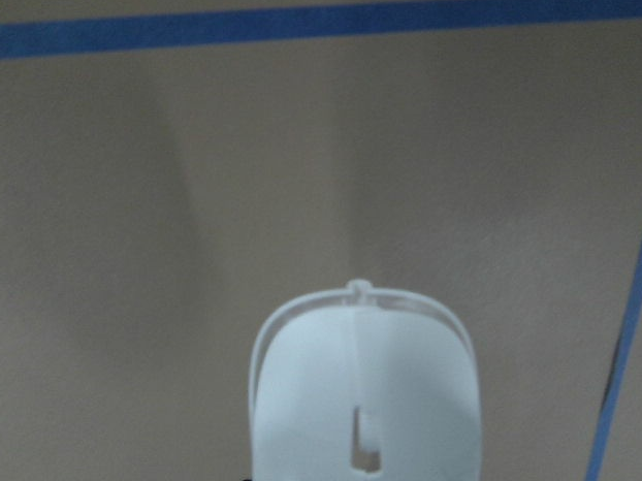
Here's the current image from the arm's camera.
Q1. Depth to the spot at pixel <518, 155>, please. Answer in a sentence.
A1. Looking through the camera, the spot at pixel <518, 155> is about 7.9 inches away.

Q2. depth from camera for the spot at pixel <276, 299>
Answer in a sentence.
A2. The camera is separated from the spot at pixel <276, 299> by 8.2 inches.

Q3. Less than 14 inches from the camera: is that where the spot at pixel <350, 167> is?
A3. Yes

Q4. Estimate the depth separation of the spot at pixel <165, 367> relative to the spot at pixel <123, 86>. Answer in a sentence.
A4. The distance from the camera to the spot at pixel <165, 367> minus the distance to the spot at pixel <123, 86> comes out to 1.7 inches.

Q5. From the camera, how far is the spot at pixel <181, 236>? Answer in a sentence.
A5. From where the picture was taken, the spot at pixel <181, 236> is about 7.6 inches away.

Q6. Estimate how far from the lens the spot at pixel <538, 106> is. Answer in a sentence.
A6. Along the camera's viewing axis, the spot at pixel <538, 106> is 7.6 inches out.

